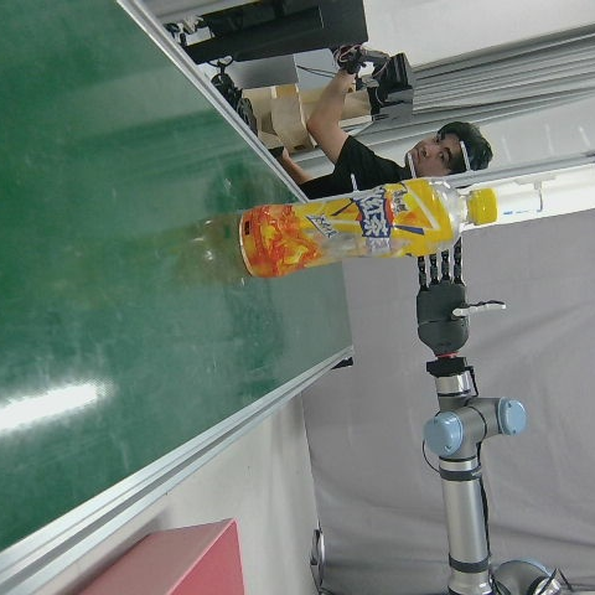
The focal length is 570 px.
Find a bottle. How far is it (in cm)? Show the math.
Pixel: (410, 217)
Opposite edges: (364, 191), (373, 255)
Size in pixels = sqrt((373 - 364)**2 + (255 - 191)**2) = 65 px
True size ~ 5.8 cm
Depth = focal length * true size / size in pixels = 570 * 5.8 / 65 = 50.9 cm
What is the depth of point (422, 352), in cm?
156.6
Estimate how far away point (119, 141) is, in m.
0.29
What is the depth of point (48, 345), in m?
0.21
